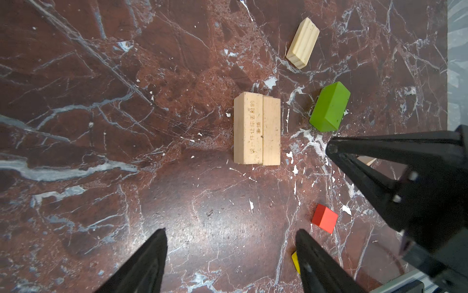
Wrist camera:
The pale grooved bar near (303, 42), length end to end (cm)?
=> approximately 6.4 cm
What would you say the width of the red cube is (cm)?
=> approximately 3.6 cm
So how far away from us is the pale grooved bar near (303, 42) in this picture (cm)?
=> approximately 23.3 cm
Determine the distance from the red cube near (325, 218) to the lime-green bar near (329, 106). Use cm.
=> approximately 15.5 cm
